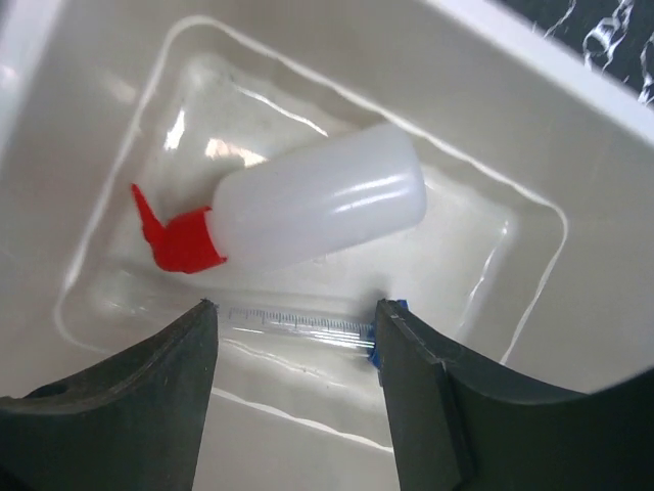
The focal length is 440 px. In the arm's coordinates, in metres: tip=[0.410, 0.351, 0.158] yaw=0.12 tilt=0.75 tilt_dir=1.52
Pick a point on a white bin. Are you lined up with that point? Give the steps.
White bin: pixel (562, 265)
Spot straight below the gripper: (259, 258)
Offset right in the image ≈ 0.184 m
Offset up in the image ≈ -0.008 m
Image right, in the arm's axes = (cos(yaw), sin(yaw)) = (cos(0.12), sin(0.12)) = (0.993, 0.120)
Image up, in the arm's axes = (-sin(yaw), cos(yaw)) = (-0.120, 0.993)
Move = offset right * image right + offset up * image up = 0.184 * (0.993, 0.120) + (-0.008) * (-0.120, 0.993) = (0.184, 0.014) m
Target = tip + move = (0.410, 0.351) + (0.184, 0.014) = (0.594, 0.365) m
Length of the move = sqrt(0.184^2 + 0.014^2) = 0.185 m
Lined up (within 0.02 m)? 0.185 >= 0.02, so no
